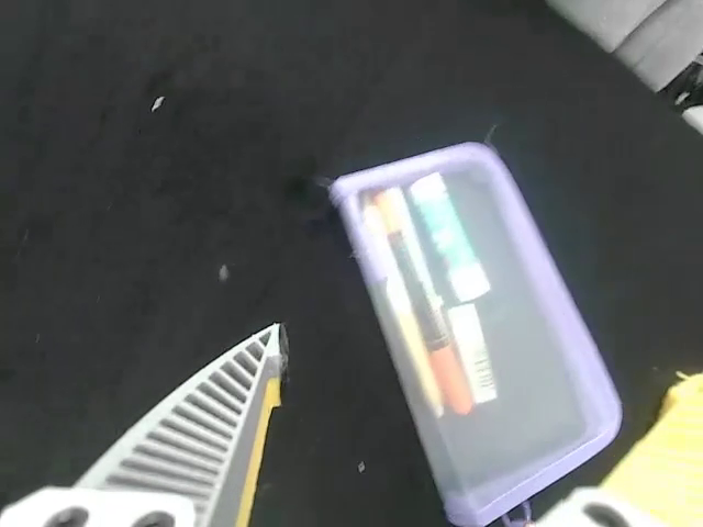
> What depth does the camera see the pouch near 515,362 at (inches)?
13.0 in
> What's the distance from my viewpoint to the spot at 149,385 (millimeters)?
279 mm
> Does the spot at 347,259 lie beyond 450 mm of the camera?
No
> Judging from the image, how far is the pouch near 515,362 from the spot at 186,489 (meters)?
0.288 m
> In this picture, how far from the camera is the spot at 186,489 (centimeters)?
8.2 cm
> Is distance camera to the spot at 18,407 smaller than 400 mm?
Yes
